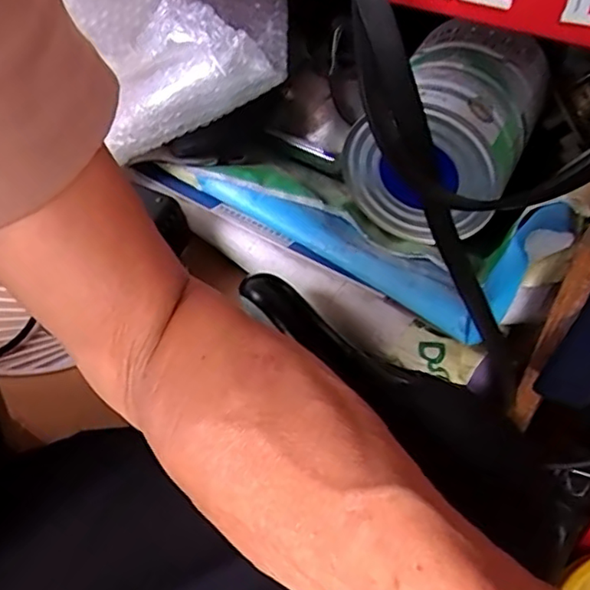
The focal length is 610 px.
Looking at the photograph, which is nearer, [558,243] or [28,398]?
[558,243]

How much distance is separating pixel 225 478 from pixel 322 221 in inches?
13.58

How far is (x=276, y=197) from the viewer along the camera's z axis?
0.530 meters

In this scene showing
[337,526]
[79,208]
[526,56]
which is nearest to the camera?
[337,526]

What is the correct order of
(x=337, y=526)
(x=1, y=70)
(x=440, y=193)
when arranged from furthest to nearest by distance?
(x=440, y=193)
(x=1, y=70)
(x=337, y=526)

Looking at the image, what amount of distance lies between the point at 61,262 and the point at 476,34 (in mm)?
406

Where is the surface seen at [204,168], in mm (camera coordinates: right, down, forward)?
(-81, -114, 548)

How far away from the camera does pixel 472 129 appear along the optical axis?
42.5 centimetres

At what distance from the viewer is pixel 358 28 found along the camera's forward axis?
30.9cm

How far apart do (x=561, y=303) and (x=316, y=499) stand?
27.8 cm

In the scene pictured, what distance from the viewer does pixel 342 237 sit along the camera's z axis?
19.66 inches

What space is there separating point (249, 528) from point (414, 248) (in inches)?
14.23

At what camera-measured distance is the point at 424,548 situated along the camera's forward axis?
0.480 feet

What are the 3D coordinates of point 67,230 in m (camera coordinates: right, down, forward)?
(-0.078, -0.022, 0.208)

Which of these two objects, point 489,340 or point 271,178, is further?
point 271,178

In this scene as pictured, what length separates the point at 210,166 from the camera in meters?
0.546

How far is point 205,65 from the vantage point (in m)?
0.468

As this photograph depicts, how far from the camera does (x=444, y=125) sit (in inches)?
17.27

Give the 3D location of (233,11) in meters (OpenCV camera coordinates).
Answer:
(-0.054, -0.249, 0.532)

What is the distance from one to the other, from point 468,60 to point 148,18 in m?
0.265

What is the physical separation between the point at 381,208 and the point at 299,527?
0.381 meters

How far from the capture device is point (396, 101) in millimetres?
323

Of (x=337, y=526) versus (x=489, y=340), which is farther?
(x=489, y=340)
